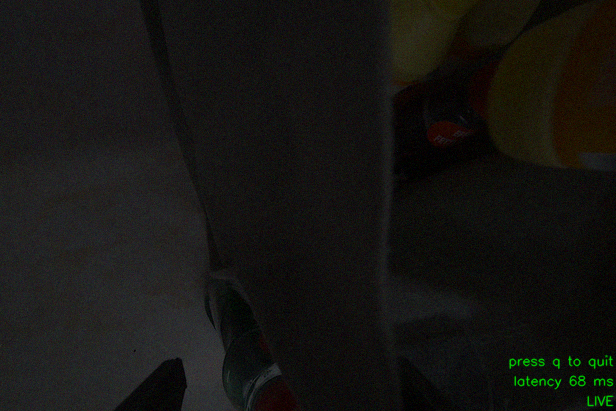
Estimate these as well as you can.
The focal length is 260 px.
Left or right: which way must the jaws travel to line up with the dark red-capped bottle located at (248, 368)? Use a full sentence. The dark red-capped bottle located at (248, 368) is positioned to the gripper's left.
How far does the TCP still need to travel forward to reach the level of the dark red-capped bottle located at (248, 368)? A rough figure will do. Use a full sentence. Along where the gripper points, the separation between its tips and the dark red-capped bottle located at (248, 368) is 34 mm.
